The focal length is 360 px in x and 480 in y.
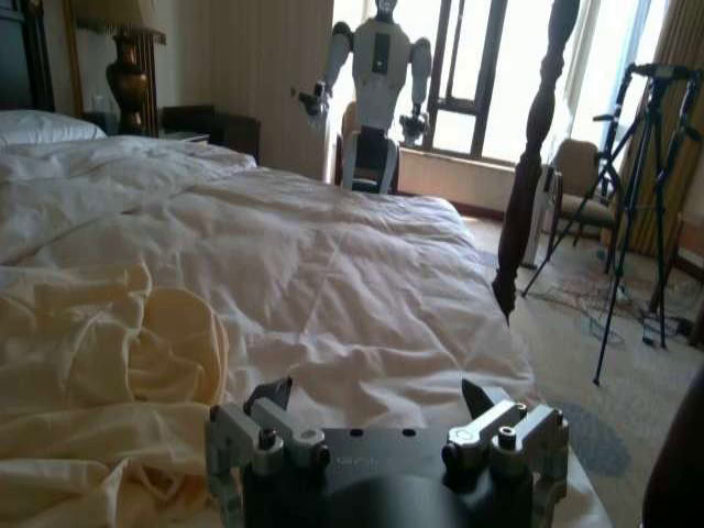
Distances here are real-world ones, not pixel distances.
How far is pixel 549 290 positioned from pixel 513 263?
1.767m

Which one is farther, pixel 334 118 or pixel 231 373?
pixel 334 118

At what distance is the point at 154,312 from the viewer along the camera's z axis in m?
0.548

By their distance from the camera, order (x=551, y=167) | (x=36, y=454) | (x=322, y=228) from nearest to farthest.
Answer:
(x=36, y=454) → (x=322, y=228) → (x=551, y=167)

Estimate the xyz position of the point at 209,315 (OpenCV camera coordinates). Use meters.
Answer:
(-0.219, 0.049, 0.531)

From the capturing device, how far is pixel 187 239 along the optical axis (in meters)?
0.922

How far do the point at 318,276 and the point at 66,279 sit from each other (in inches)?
18.21

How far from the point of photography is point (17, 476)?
0.333 metres

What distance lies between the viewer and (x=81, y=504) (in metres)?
0.336

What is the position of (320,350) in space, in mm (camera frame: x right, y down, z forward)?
(-60, 100, 603)

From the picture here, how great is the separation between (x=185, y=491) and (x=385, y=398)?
0.268 metres

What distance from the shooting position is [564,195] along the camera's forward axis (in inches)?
141.39

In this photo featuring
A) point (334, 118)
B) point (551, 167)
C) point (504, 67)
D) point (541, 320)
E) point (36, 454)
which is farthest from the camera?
point (504, 67)

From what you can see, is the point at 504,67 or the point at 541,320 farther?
the point at 504,67

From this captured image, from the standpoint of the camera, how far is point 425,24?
4.195 m

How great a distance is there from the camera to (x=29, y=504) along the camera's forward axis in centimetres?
33.3

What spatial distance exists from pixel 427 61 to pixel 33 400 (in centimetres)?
183.0

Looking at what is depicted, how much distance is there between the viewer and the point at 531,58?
4.176 metres

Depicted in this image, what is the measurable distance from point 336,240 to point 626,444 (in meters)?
1.416

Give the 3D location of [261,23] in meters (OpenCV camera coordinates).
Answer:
(-0.892, -1.739, 3.323)

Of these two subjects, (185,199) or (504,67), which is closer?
(185,199)

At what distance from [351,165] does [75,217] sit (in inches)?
51.21

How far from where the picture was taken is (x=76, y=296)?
0.558 meters
